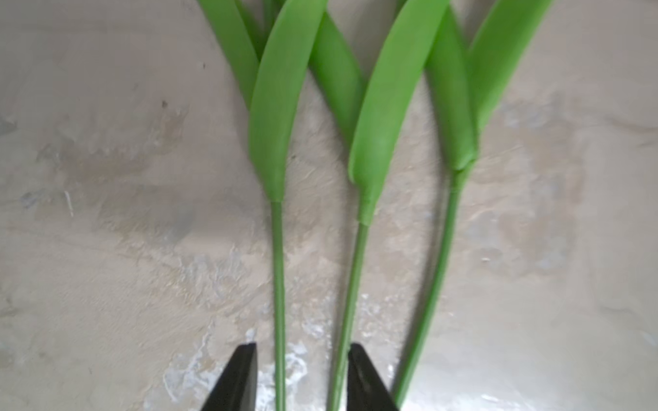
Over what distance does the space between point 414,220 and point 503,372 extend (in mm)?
78

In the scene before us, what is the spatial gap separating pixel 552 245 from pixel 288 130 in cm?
13.2

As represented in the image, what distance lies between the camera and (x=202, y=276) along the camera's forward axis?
0.153 metres

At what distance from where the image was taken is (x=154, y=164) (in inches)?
5.83

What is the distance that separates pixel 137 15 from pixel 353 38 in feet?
0.341

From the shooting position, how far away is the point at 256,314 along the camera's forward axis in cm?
15.6

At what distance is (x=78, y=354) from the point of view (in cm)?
15.2

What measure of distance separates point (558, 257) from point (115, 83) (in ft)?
0.729

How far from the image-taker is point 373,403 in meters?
0.076

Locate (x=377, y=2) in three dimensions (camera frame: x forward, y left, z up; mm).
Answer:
(149, -22, 89)

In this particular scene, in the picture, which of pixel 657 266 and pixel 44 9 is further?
pixel 657 266

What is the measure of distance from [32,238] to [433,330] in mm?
196

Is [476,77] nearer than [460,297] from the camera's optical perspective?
Yes

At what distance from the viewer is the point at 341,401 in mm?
162

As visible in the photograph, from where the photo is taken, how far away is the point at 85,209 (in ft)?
0.484

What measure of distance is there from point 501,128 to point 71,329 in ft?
0.731

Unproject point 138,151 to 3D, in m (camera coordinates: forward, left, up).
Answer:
(0.147, 0.092, 0.024)

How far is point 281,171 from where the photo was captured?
5.49 inches

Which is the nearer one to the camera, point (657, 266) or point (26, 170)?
point (26, 170)

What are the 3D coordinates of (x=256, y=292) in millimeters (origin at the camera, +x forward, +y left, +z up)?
(155, 35, -38)

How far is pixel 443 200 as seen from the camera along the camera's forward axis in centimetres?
15.8
